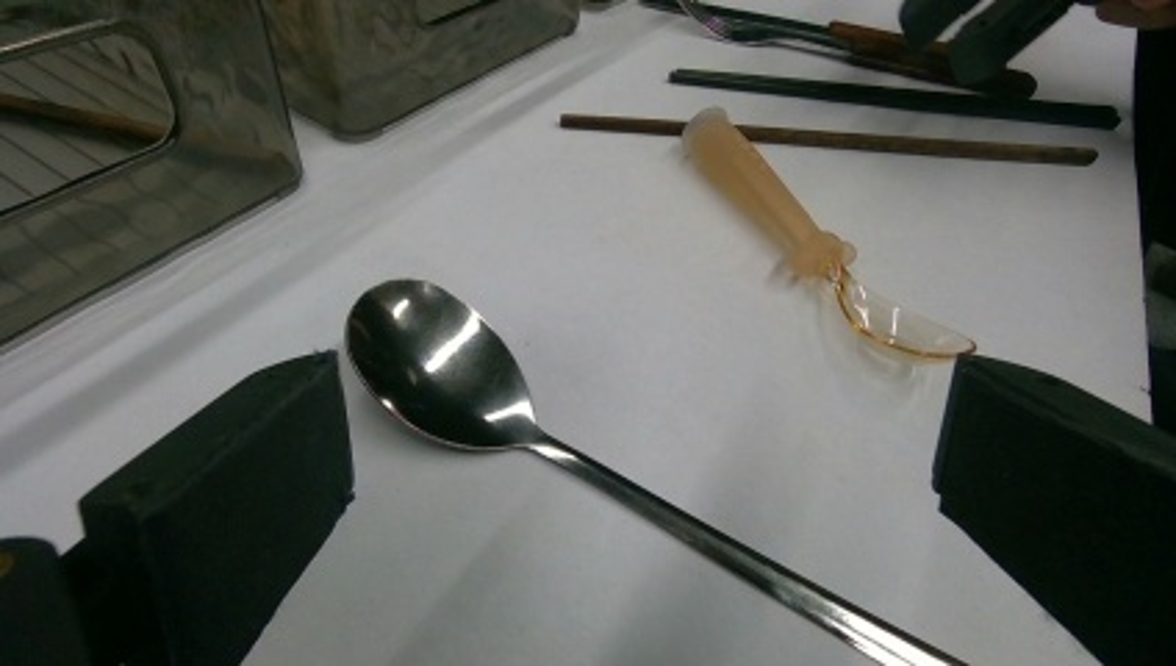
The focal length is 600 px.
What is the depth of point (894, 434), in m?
0.166
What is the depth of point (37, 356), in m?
0.146
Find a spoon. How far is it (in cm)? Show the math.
Pixel: (728, 159)
Edges: (686, 126), (939, 359)
Apparent span = √((939 - 686)² + (359 - 126)²) = 344 px
Actual span ≈ 12.4 cm
Distance = focal length · actual span / apparent span = 600 · 12.4 / 344 = 21.6 cm
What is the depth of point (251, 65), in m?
0.163
